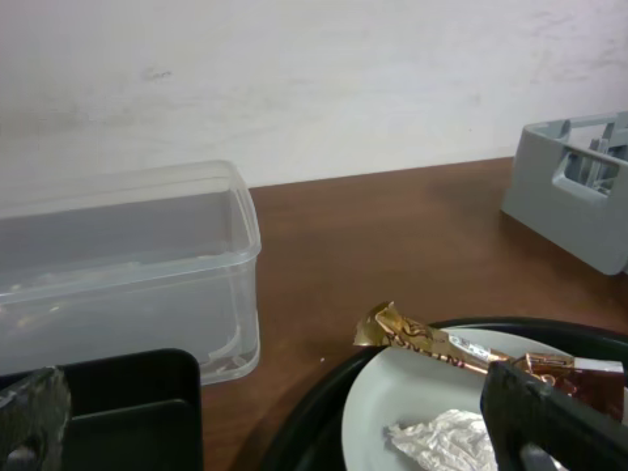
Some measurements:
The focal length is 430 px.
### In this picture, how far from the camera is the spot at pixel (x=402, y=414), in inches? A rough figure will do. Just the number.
11

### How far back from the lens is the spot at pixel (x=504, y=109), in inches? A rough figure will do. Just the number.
26

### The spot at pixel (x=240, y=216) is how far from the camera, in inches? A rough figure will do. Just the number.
13

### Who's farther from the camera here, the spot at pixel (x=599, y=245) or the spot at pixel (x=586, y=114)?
spot at pixel (x=586, y=114)

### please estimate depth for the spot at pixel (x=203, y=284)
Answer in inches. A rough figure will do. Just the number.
11

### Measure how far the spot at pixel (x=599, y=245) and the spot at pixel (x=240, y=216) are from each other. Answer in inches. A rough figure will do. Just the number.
14

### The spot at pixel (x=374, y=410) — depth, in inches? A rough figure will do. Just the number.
11

